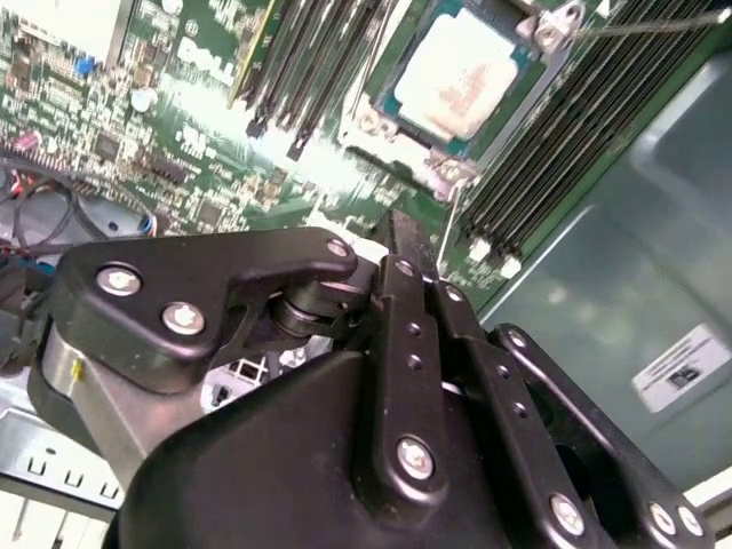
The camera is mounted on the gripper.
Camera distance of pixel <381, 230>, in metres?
0.162 m
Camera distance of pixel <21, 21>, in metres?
0.193 m
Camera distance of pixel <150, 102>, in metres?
0.211 m
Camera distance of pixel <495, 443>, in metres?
0.080 m
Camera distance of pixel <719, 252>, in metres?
0.155 m
